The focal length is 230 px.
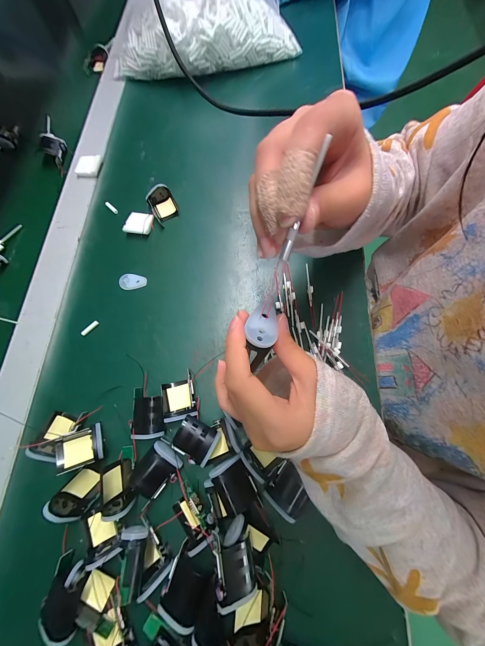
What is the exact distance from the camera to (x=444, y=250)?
0.208m

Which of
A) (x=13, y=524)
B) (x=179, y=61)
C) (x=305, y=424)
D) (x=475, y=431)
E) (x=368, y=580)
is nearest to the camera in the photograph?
(x=305, y=424)

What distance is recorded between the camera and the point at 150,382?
0.875 feet

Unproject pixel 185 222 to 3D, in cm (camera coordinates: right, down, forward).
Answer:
(-8.3, -14.6, 33.2)

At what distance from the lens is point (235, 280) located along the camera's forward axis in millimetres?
305

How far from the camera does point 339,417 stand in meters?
0.144

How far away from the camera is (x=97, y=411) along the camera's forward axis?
0.850ft

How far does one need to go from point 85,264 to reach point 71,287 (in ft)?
0.117

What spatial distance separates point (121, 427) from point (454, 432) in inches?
12.46

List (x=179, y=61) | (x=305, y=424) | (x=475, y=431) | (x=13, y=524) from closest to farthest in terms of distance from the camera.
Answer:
1. (x=305, y=424)
2. (x=475, y=431)
3. (x=13, y=524)
4. (x=179, y=61)

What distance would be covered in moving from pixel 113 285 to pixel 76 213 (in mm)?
142

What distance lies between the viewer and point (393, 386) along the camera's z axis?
10.09 inches

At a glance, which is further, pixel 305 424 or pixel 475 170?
pixel 475 170

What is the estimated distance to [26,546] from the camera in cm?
22.6

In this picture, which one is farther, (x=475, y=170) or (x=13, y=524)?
(x=13, y=524)

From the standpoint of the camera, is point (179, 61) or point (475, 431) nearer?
point (475, 431)

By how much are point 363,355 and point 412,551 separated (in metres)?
0.166

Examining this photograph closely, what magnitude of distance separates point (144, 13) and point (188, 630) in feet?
2.595

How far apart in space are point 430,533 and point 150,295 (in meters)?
0.351

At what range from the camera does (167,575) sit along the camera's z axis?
0.207 m

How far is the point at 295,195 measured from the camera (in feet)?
0.318

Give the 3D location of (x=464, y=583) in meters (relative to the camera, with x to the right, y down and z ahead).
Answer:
(0.158, 0.185, 0.162)

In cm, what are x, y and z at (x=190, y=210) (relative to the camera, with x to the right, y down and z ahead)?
(-7.7, -16.6, 33.6)
